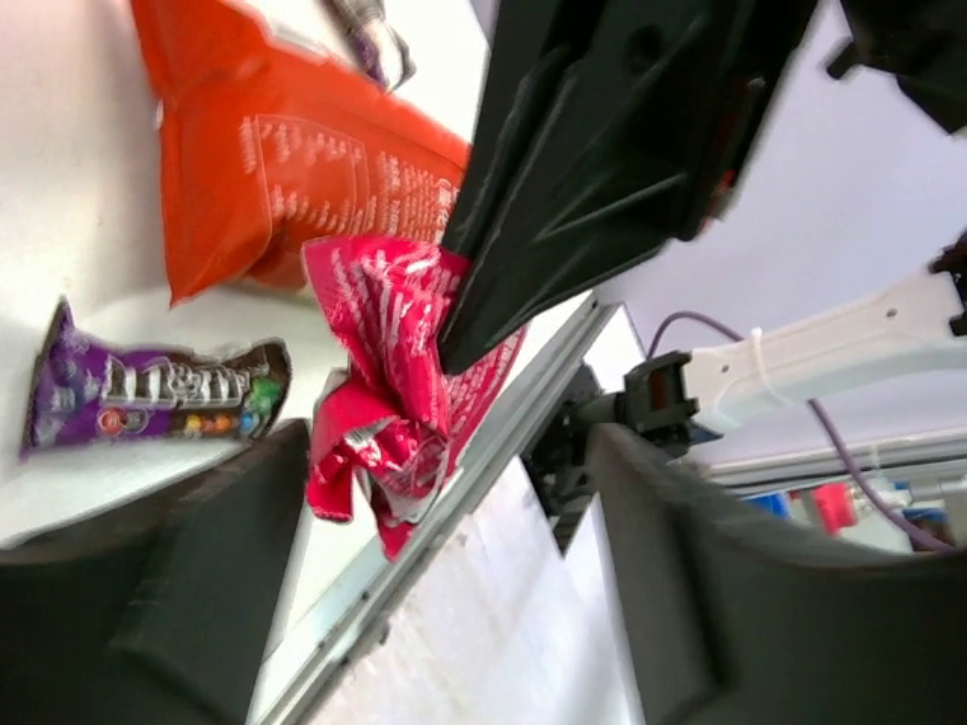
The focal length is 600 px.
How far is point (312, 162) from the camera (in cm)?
28.0
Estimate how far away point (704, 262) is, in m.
0.762
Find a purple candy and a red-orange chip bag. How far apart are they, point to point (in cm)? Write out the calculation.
Purple candy: pixel (95, 391), depth ≈ 23.3 cm
Red-orange chip bag: pixel (287, 150), depth ≈ 27.4 cm
Offset across the image ≈ 12.7 cm
Depth offset = 27.4 − 23.3 = 4.1 cm
Total distance = √(offset across the image² + depth offset²) = √(12.7² + 4.1²) = 13.3 cm
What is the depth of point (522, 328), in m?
0.152
